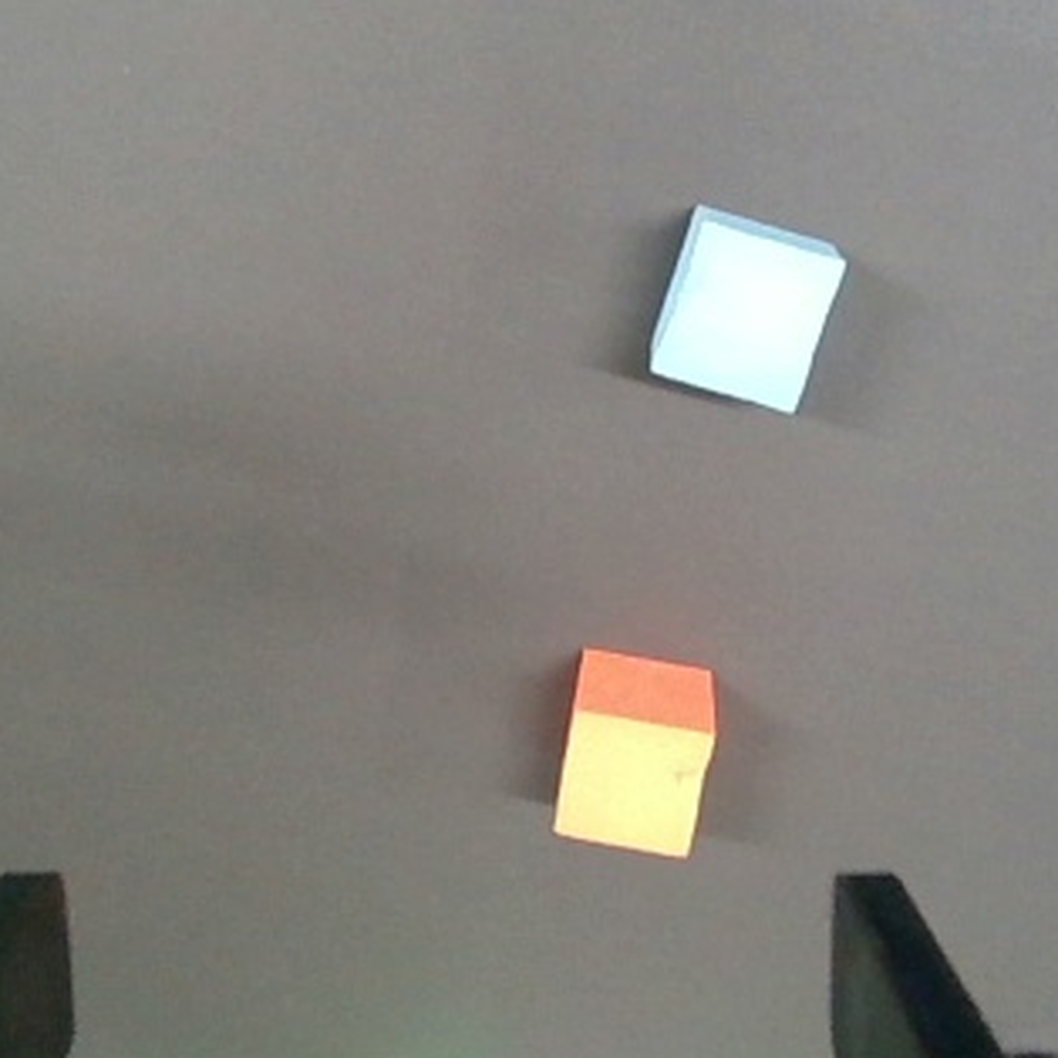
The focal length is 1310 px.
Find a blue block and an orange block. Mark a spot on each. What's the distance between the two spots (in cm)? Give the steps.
Blue block: pixel (753, 288), depth ≈ 50.9 cm
Orange block: pixel (641, 722), depth ≈ 55.5 cm
Difference in the image plane ≈ 18.3 cm
Depth difference = 55.5 − 50.9 = 4.6 cm
Total distance = √(difference in the image plane² + depth difference²) = √(18.3² + 4.6²) = 18.9 cm
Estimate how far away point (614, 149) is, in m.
0.55
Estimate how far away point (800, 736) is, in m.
0.61
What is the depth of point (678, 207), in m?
0.55
